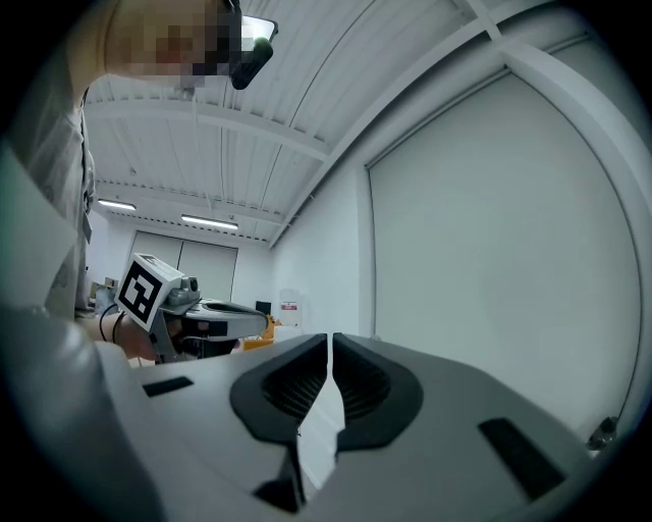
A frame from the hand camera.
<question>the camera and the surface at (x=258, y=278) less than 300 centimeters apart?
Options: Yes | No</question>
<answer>No</answer>
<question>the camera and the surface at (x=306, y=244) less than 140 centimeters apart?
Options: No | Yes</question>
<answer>No</answer>
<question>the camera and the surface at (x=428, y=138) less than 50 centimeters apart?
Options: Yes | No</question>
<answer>No</answer>
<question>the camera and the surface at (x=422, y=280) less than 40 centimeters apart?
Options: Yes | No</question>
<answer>No</answer>
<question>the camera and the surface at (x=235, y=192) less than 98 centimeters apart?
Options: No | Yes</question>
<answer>No</answer>
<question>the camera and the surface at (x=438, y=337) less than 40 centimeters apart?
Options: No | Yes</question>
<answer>No</answer>
